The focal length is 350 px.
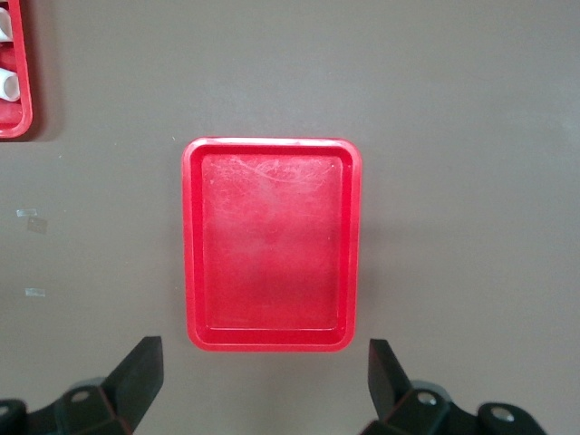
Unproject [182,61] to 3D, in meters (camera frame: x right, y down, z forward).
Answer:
(-0.164, -0.235, 0.519)

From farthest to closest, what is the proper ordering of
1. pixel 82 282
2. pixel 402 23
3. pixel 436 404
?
pixel 82 282
pixel 402 23
pixel 436 404

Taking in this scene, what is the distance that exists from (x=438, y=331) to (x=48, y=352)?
65.5cm

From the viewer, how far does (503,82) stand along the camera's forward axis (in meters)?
0.53

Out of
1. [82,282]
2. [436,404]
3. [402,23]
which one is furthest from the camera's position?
[82,282]

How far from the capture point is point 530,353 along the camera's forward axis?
0.59m

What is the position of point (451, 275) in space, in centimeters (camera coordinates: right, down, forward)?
(26.0, 9.3, 57.0)

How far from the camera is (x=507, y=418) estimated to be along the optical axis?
0.306 ft

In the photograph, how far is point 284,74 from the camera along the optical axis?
0.52m

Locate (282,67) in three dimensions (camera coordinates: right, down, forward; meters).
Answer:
(-0.015, -0.226, 0.522)

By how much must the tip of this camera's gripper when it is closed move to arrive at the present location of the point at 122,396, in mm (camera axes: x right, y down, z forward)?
(-46, 0, -48)

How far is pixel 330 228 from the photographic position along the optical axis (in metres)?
0.56

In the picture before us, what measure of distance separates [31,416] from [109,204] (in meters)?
0.50

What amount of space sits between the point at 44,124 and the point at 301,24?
1.368 feet

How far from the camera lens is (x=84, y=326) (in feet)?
1.90

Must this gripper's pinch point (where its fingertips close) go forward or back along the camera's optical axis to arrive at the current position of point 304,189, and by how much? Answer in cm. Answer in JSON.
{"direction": "forward", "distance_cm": 38.4}

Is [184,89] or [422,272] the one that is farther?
[422,272]

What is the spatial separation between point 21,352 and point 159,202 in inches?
13.82

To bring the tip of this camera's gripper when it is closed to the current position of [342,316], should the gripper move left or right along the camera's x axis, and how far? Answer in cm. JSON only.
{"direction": "right", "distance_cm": 9.1}

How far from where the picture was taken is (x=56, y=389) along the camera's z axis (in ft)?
1.95

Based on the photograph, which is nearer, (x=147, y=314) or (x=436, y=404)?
(x=436, y=404)

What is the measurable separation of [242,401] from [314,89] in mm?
529

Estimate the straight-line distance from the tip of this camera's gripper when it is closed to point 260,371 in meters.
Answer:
0.47

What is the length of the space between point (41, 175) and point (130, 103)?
0.18 metres

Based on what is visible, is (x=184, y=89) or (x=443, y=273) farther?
(x=443, y=273)

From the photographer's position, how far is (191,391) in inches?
23.44

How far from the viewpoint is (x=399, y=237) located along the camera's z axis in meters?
0.56
